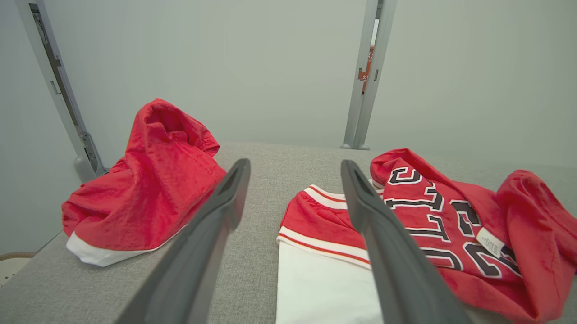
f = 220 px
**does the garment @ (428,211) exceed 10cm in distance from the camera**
Yes.

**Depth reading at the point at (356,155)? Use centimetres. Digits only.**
44.5

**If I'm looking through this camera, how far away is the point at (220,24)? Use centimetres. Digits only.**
63.9

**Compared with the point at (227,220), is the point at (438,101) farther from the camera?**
Yes.

